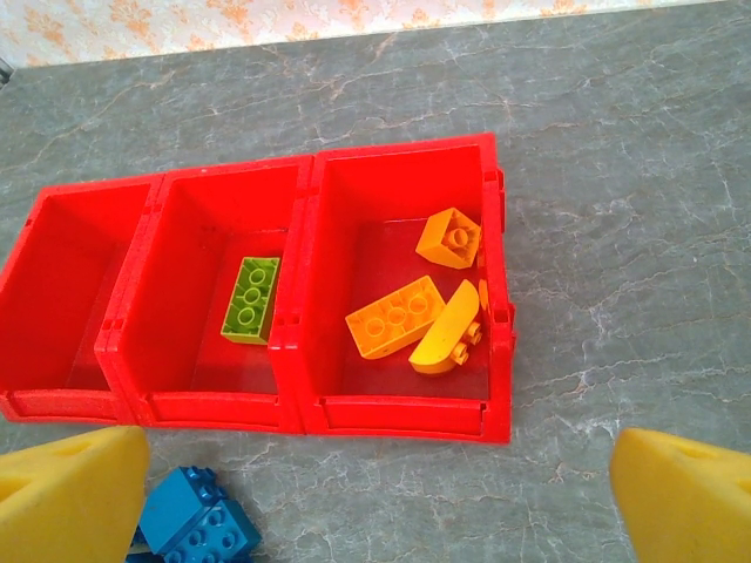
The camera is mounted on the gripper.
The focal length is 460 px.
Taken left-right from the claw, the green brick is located 9.8 cm left.
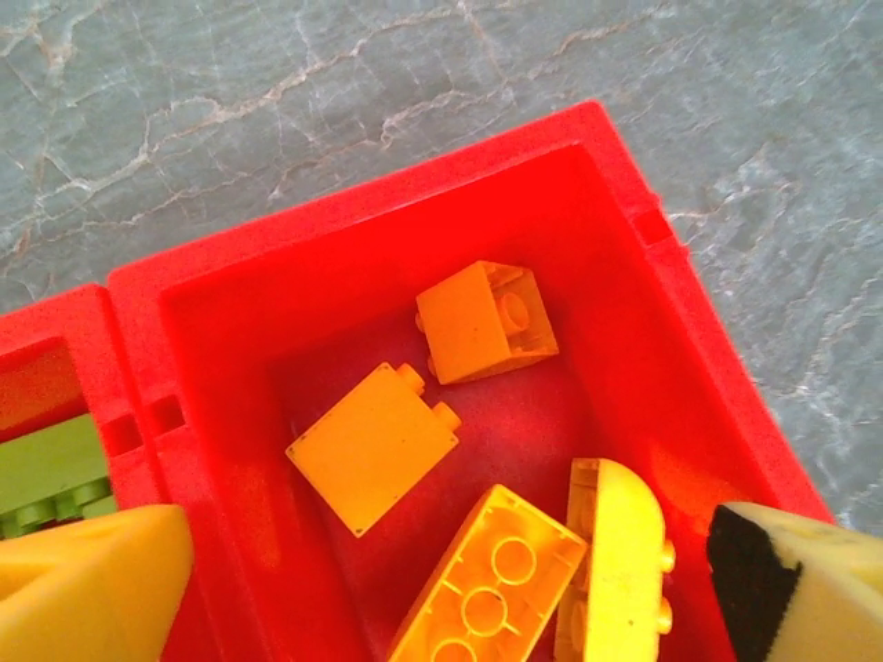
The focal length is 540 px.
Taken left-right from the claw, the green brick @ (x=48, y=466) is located 10.7 cm left.
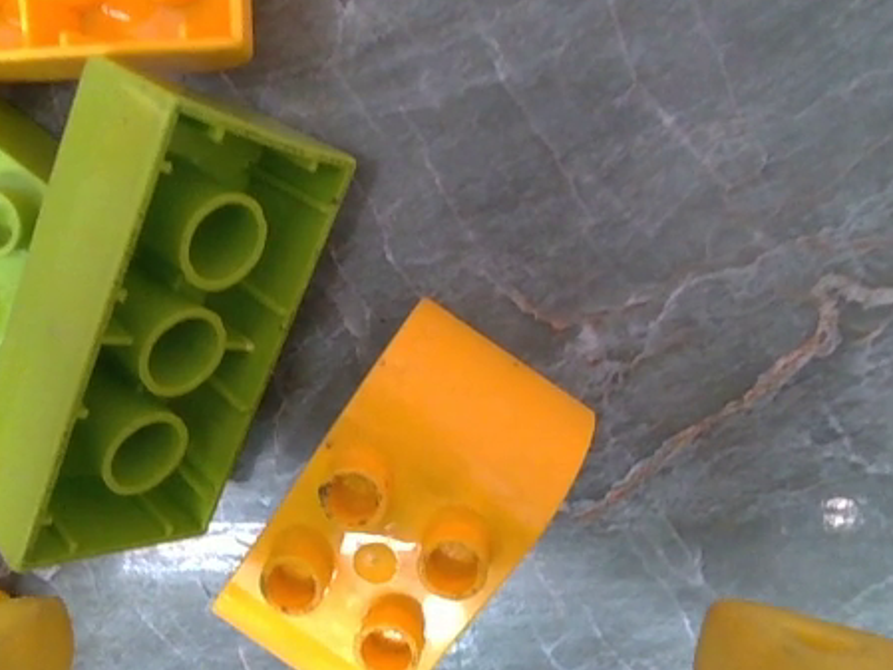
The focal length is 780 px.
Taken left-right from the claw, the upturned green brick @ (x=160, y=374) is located 3.1 cm left.
